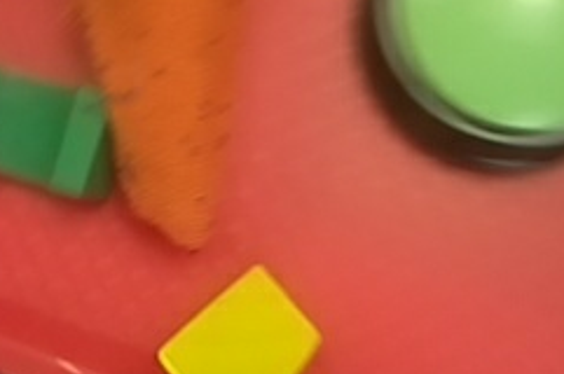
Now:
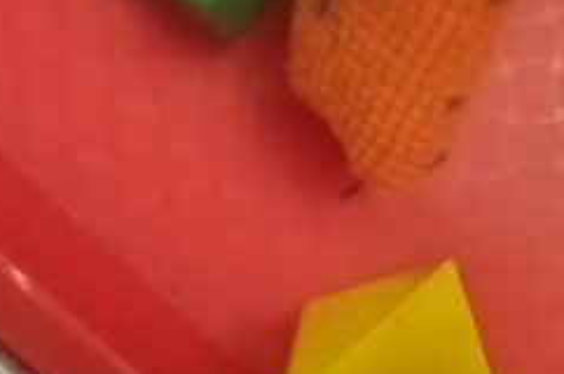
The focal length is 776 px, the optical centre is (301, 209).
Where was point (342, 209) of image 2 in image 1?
[194, 263]
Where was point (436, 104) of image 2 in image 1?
[193, 203]
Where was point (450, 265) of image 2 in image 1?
[256, 267]
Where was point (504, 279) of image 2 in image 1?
[289, 263]
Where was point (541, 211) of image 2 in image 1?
[294, 221]
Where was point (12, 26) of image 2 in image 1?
out of view
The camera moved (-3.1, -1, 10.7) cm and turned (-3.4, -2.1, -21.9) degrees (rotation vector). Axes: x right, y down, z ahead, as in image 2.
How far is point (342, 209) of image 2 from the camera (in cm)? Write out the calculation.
Match in image 1: (194, 263)
Lens distortion: small
Corrected for the turn = (194, 263) rotated by (3.4, 2.1, 21.9) degrees = (219, 180)
Shift in x = 219 − 342 = -123 px
Pixels from centre = 219 − 301 = -82 px
Depth = (focal length × move right − pixels from centre × move ahead) / shift = (776 × (-3.1) − (-82) × 10.7) / (-123) = (-2405.6 − (-877.4)) / (-123) = -1528.2 / (-123) = 12.4 cm
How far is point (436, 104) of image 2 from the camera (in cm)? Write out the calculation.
Match in image 1: (193, 203)
Lens distortion: small
Corrected for the turn = (193, 203) rotated by (3.4, 2.1, 21.9) degrees = (240, 124)
Shift in x = 240 − 436 = -196 px
Pixels from centre = 240 − 301 = -61 px
Depth = (focal length × move right − pixels from centre × move ahead) / shift = (776 × (-3.1) − (-61) × 10.7) / (-196) = (-2405.6 − (-652.7)) / (-196) = -1752.9 / (-196) = 8.9 cm
